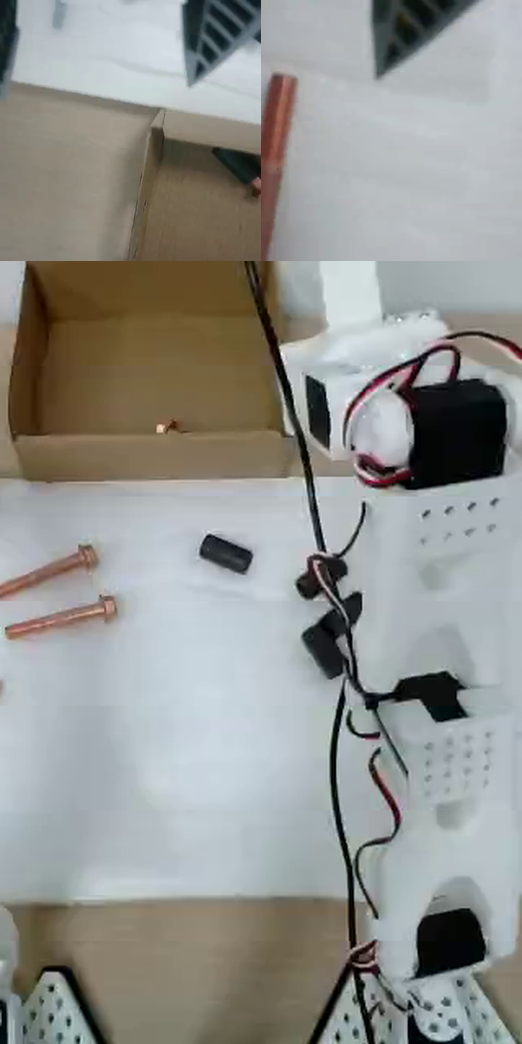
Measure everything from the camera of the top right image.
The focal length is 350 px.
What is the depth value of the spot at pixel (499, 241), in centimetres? 20.9 cm
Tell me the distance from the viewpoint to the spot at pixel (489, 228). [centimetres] 21.0 cm
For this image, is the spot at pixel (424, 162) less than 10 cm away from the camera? nope
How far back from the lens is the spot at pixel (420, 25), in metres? 0.086 m
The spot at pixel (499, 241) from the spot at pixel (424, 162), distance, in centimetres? 6.3 cm
